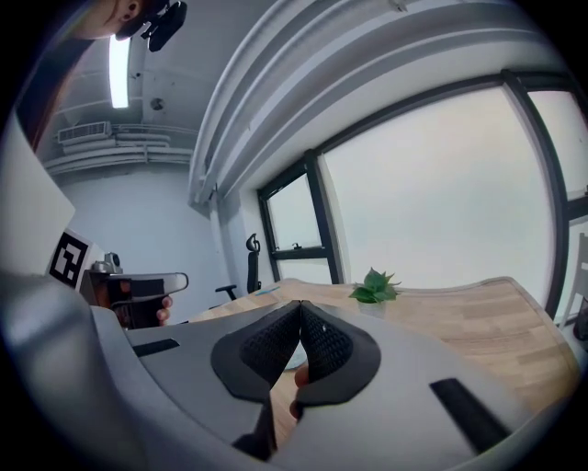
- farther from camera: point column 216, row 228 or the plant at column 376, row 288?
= point column 216, row 228
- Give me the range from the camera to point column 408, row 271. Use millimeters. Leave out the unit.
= 776
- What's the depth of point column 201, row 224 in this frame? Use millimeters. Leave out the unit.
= 2021
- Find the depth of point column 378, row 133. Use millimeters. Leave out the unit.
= 771
